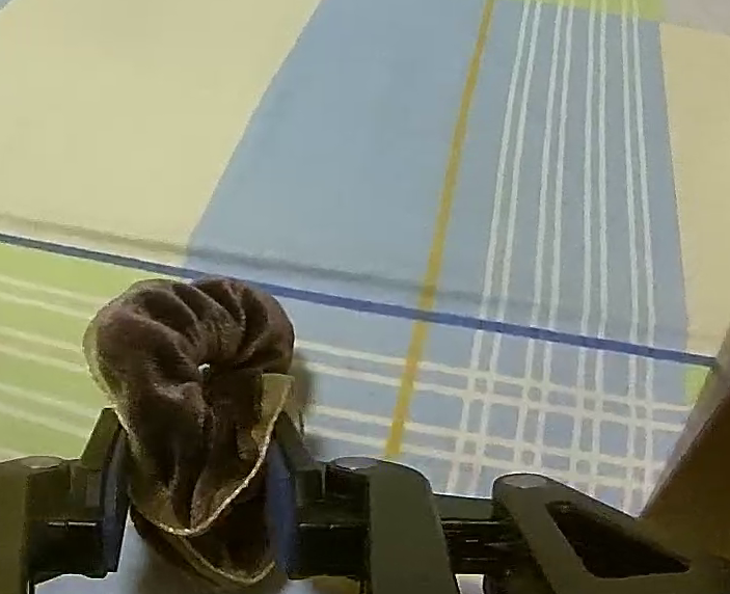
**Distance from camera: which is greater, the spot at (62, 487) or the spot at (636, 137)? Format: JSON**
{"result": "spot at (636, 137)"}

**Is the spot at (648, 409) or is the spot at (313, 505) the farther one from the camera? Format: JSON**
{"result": "spot at (648, 409)"}

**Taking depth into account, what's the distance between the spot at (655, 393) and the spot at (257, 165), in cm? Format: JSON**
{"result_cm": 14.0}

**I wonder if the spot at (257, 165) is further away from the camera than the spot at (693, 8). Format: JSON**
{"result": false}

